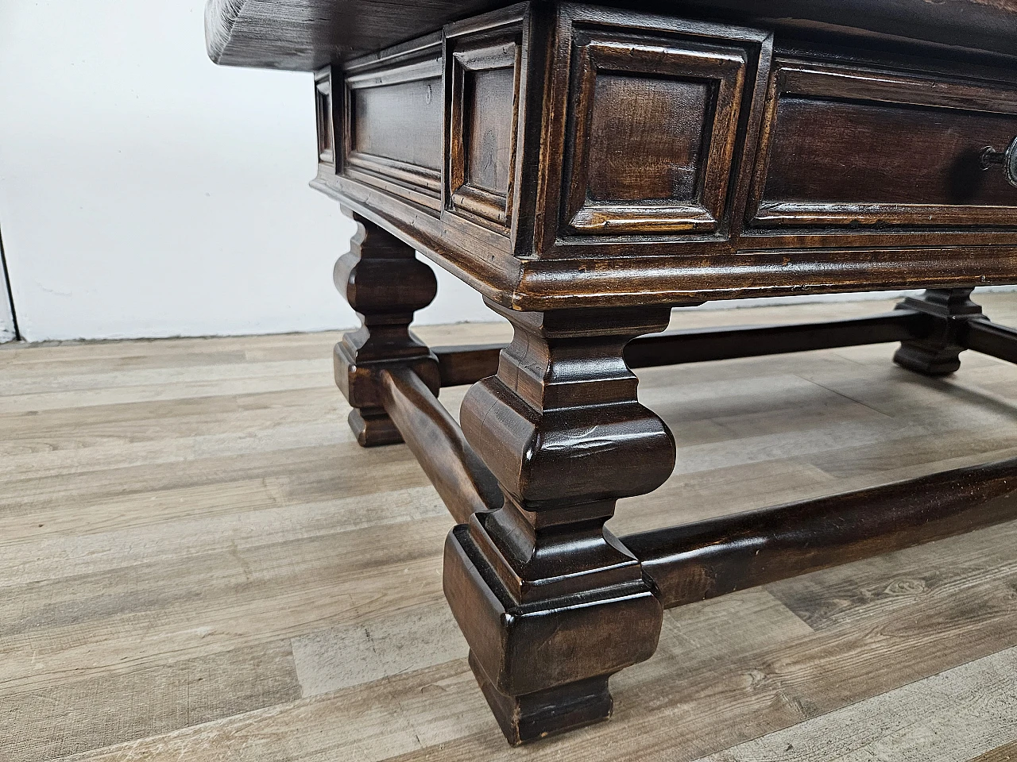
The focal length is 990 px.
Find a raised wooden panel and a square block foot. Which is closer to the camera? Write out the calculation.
Raised wooden panel: at (651, 133), depth ≈ 57.4 cm
Square block foot: at (547, 707), depth ≈ 71.3 cm
Compare the depths: 57.4 < 71.3
Closer to the camera: raised wooden panel
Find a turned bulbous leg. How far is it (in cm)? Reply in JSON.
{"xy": [558, 518], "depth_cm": 67.1}
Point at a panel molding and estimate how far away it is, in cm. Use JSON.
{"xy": [475, 113], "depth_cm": 64.7}
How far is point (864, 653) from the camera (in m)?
0.817
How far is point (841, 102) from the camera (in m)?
0.618
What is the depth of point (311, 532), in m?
0.974
